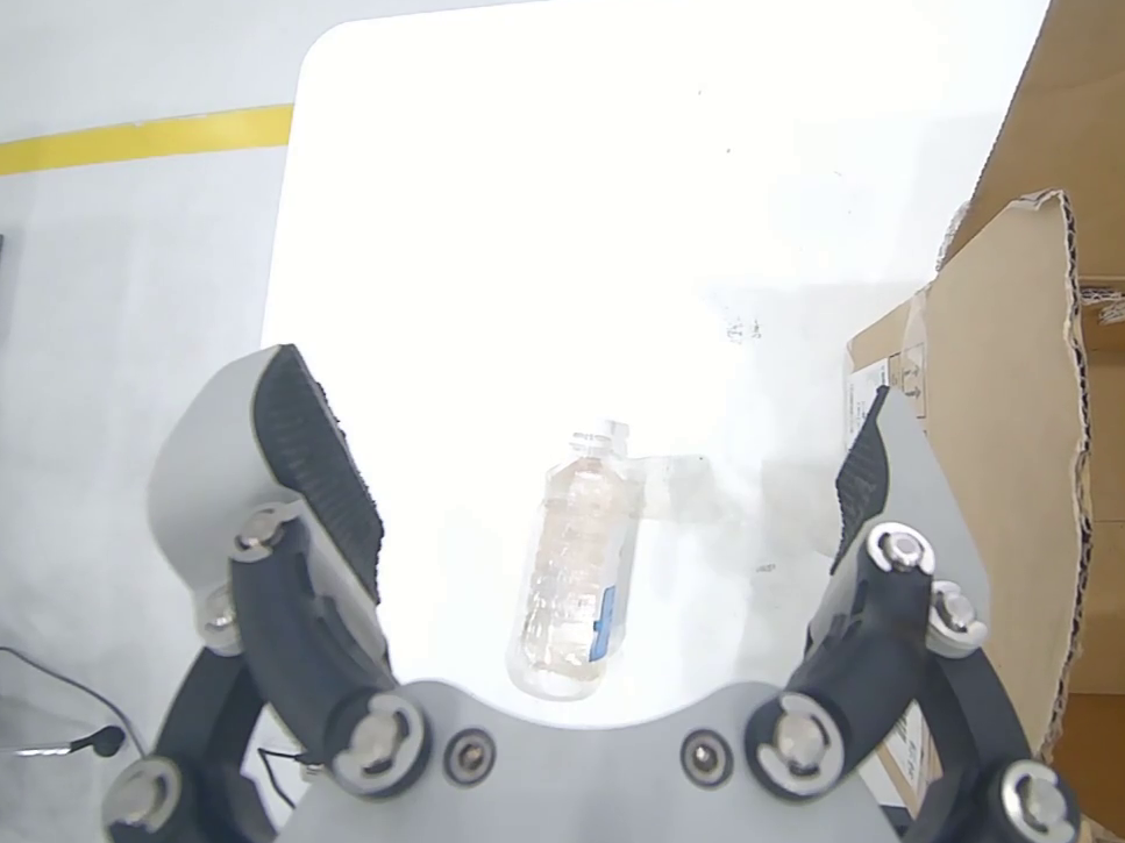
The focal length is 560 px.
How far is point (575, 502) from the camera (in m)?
0.41
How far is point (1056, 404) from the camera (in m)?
0.12
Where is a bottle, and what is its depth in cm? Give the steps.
Location: (570, 597)
Opposite edges: (550, 699), (611, 421)
Size in the image = sqrt((611 - 550)**2 + (699 - 421)**2) = 285 px
Real size ~ 21.0 cm
Depth = focal length * real size / size in the image = 560 * 21.0 / 285 = 41.3 cm
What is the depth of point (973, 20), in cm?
39.3
